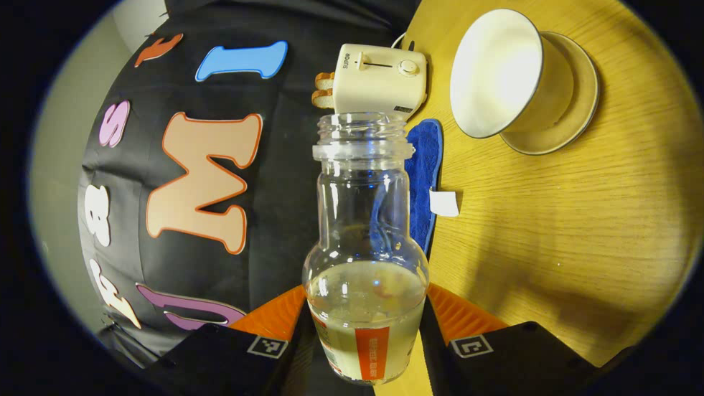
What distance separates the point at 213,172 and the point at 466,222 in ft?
1.684

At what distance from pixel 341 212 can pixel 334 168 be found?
0.79 inches

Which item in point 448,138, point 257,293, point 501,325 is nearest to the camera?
point 501,325

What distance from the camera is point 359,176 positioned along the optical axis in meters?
0.087

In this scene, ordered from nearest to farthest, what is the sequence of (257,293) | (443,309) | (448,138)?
(443,309), (448,138), (257,293)

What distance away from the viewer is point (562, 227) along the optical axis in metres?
0.089

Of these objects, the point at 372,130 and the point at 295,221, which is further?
the point at 295,221

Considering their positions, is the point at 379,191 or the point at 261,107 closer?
the point at 379,191

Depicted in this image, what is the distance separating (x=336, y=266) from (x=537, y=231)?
12.4 centimetres

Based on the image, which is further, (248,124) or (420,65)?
(248,124)

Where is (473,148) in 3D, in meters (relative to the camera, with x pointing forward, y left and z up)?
(0.194, -0.116, 0.054)

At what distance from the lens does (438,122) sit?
272mm

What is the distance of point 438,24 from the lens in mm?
271

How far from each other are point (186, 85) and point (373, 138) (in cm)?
71.0

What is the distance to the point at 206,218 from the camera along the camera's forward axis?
458mm

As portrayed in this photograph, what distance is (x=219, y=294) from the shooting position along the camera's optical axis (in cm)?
45.8

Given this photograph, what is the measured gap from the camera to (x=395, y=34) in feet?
1.665

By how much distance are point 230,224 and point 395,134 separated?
489mm

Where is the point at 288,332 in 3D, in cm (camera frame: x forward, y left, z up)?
(8.3, 3.0, -6.8)

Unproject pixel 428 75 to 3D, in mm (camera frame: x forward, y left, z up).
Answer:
(309, -121, 226)

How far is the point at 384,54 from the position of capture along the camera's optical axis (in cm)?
28.8

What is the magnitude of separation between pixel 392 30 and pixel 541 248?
722 millimetres

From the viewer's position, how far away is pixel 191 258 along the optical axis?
0.453 metres
